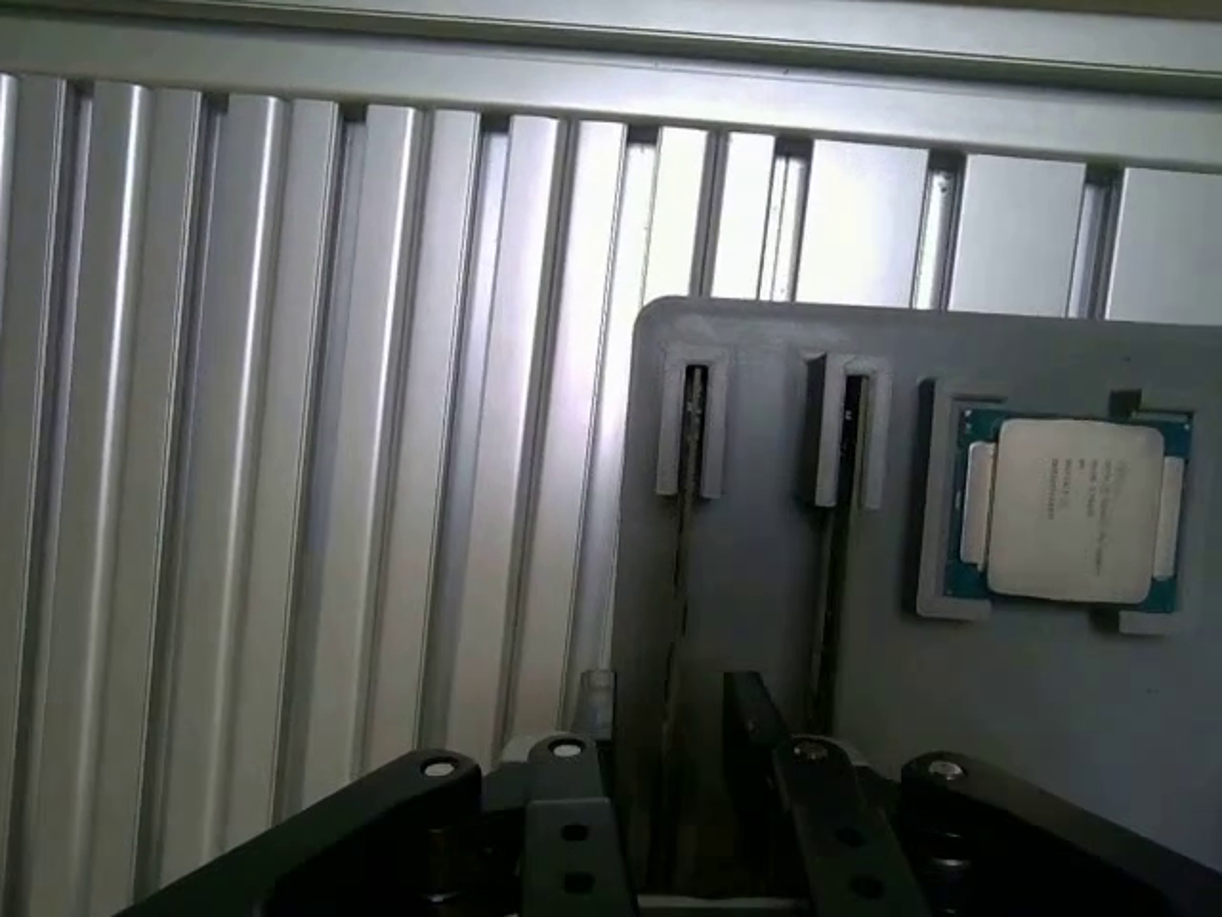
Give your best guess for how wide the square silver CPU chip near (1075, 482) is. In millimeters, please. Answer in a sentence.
To fit around the square silver CPU chip near (1075, 482), the fingers should spread 37 mm.
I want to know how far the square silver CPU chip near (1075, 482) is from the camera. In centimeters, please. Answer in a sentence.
In camera coordinates, the square silver CPU chip near (1075, 482) has a depth of 17.3 cm.
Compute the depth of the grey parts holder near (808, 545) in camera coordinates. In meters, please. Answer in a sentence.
The z-distance from the camera to the grey parts holder near (808, 545) is 0.189 m.
